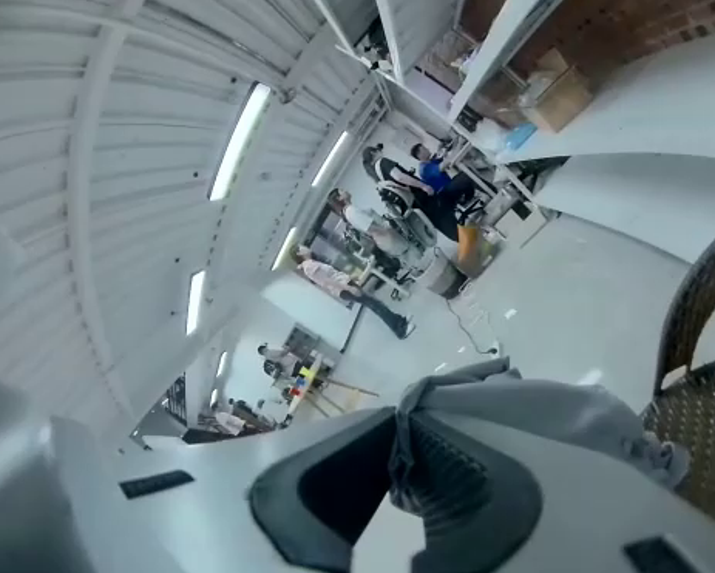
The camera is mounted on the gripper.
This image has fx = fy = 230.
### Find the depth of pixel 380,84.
That's 341.8cm.

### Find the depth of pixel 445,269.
That's 193.9cm.

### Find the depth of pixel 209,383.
That's 538.4cm.

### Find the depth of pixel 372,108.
That's 448.6cm.

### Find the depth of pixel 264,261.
That's 547.7cm.

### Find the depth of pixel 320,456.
That's 6.7cm.

